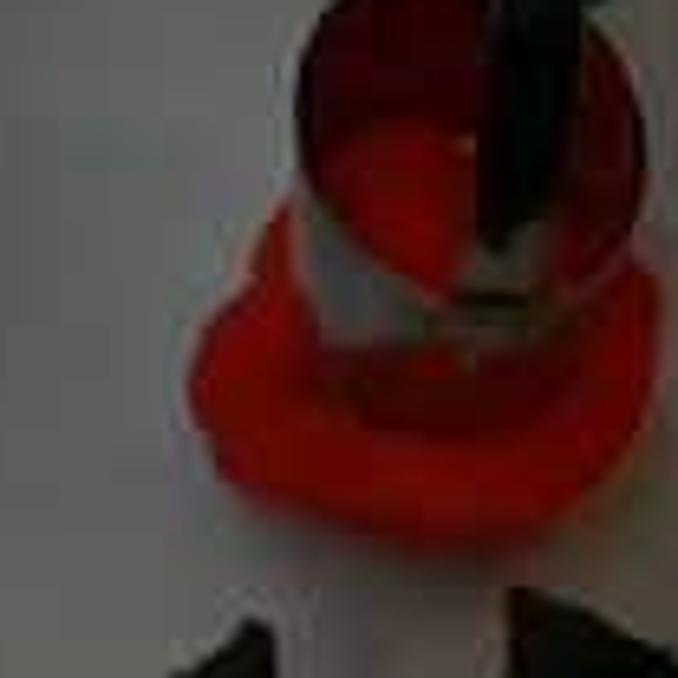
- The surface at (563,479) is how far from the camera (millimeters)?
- 172 millimeters
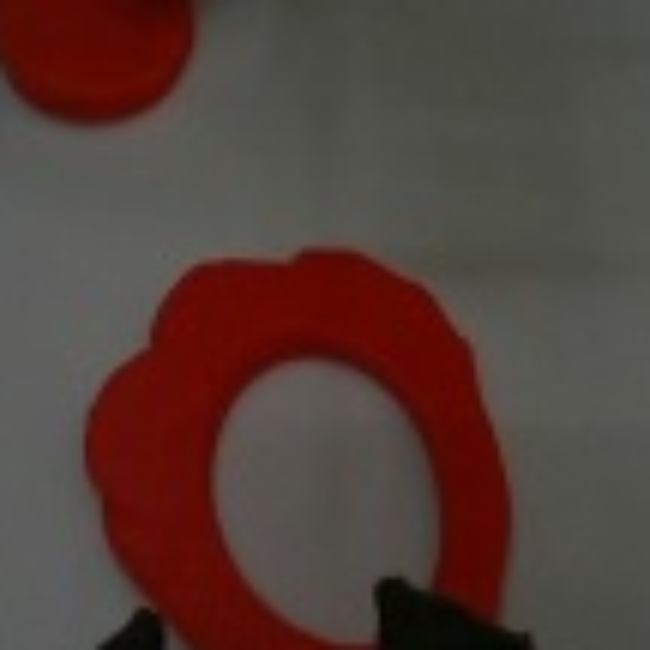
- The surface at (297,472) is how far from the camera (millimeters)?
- 210 millimeters
